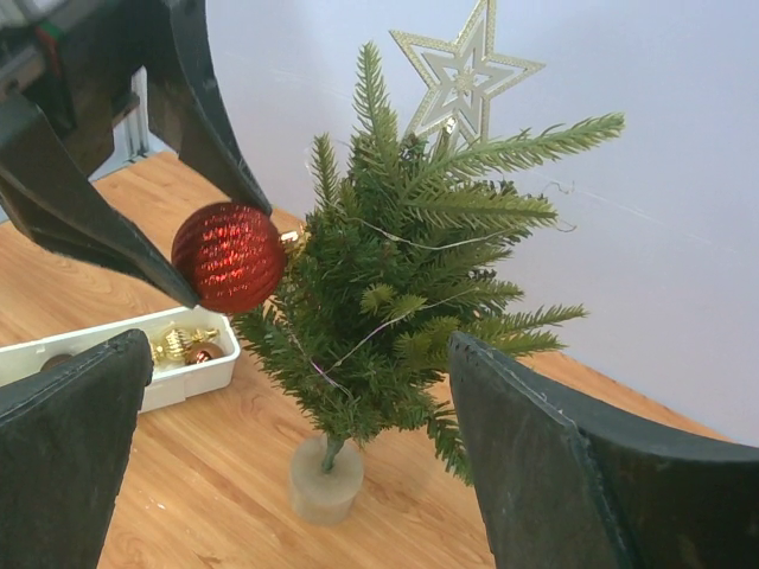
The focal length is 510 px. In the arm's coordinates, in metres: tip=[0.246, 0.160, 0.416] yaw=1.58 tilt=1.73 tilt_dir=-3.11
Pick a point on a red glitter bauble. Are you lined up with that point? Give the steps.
Red glitter bauble: at (229, 255)
Where the gripper would land if lowered straight down: below the picture
Error right in the picture ≈ -0.033 m
Error up in the picture ≈ 0.089 m
Picture right, in the arm's axes = (cos(yaw), sin(yaw)) = (cos(1.58), sin(1.58)) = (-0.009, 1.000)
Picture up, in the arm's axes = (-sin(yaw), cos(yaw)) = (-1.000, -0.009)
Move = error right · picture right + error up · picture up = -0.033 · (-0.009, 1.000) + 0.089 · (-1.000, -0.009) = (-0.089, -0.034) m
Target = tip + move = (0.246, 0.160) + (-0.089, -0.034) = (0.157, 0.126) m
Distance to move = √((-0.089)² + (-0.034)²) = 0.095 m
Lined up (within 0.02 m)? 0.095 ≥ 0.02, so no
